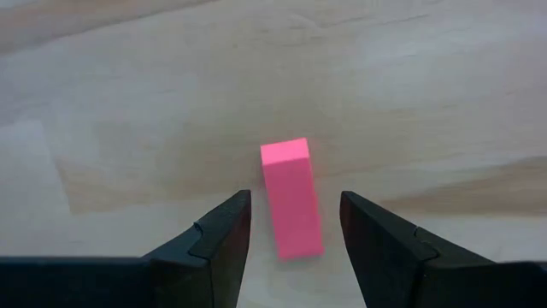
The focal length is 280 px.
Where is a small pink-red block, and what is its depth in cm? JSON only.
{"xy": [286, 183], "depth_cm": 11.2}
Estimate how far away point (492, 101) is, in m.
0.113
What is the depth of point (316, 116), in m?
0.116
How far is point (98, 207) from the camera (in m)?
0.128
